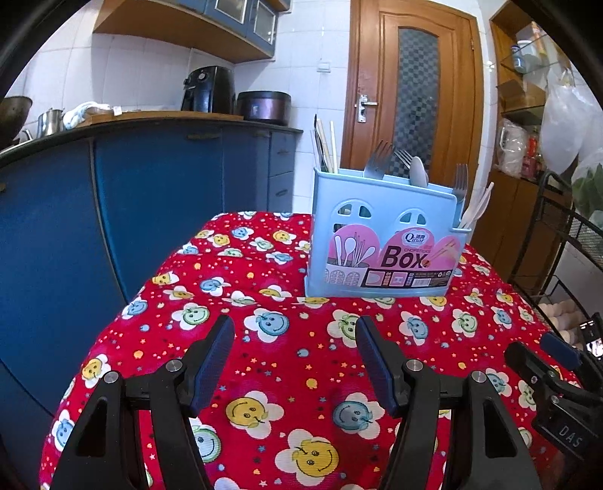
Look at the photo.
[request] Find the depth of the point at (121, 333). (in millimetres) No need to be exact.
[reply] 169 millimeters
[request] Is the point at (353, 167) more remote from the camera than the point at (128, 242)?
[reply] Yes
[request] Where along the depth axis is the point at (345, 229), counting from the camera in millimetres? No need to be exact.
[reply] 213 millimeters
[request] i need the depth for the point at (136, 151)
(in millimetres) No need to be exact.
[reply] 392 millimeters
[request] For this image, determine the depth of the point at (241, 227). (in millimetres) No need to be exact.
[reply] 426 millimeters
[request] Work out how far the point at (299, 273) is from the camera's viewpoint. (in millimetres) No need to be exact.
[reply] 308 millimeters
